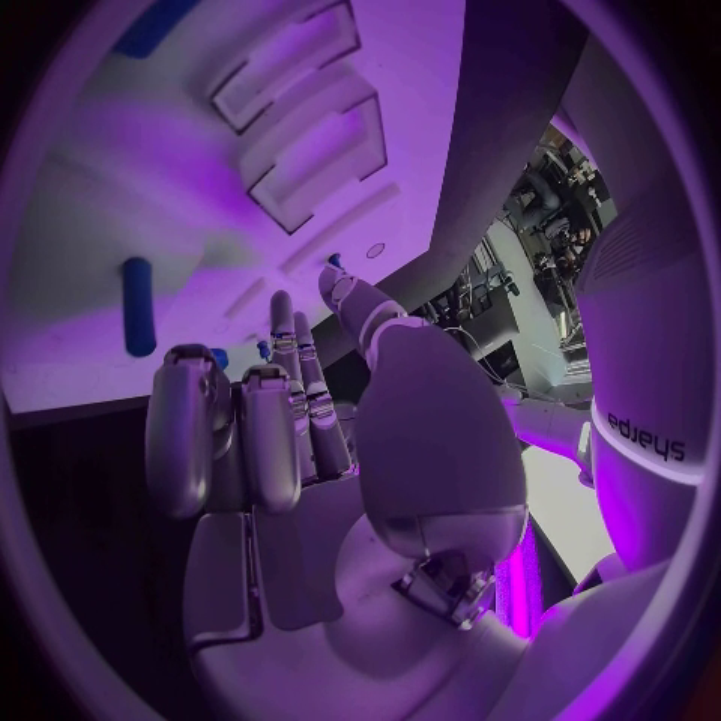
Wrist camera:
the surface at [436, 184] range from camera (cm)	14.8
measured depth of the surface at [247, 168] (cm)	7.0
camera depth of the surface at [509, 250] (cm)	231.0
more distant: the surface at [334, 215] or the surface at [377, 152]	surface at [334, 215]
